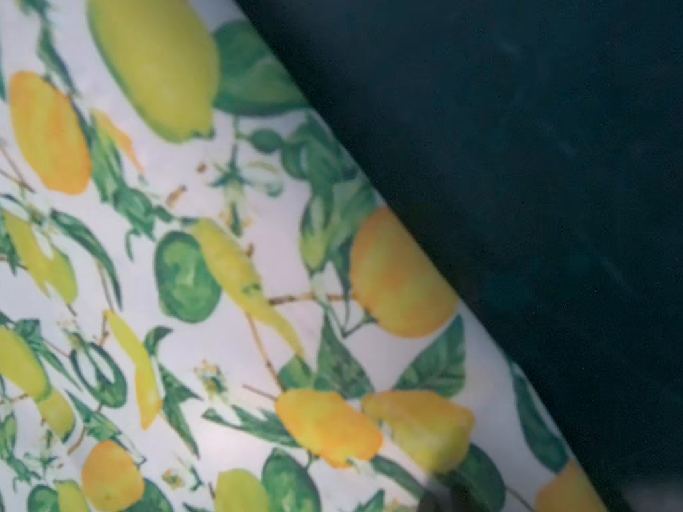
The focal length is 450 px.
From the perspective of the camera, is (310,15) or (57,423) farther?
(57,423)

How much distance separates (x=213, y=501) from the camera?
120 mm

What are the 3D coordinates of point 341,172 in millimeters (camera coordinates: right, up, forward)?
(1, 13, 78)

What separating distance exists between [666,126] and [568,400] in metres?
0.045

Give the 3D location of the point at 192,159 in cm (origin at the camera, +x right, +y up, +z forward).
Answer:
(-2.6, 1.6, 8.8)

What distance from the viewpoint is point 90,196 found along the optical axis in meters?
0.107

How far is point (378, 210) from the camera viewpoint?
0.076m

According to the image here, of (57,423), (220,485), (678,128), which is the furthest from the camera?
(57,423)

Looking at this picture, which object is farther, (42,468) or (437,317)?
(42,468)

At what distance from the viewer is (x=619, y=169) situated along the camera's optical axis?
2.31 inches

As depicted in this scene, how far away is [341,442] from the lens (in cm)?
9.0

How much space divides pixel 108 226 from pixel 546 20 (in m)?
0.094

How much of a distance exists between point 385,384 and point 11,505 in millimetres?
169

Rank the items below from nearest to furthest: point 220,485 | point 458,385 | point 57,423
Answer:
point 458,385 → point 220,485 → point 57,423

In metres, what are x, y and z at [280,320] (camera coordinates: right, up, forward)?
(-0.010, -0.012, 0.089)

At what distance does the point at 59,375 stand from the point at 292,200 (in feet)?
0.325

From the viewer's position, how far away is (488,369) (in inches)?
2.88

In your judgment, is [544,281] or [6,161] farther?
[6,161]

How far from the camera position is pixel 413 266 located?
2.98 inches

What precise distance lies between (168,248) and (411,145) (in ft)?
0.177

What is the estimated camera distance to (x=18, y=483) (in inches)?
6.87

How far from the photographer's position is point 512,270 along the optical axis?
2.80 inches
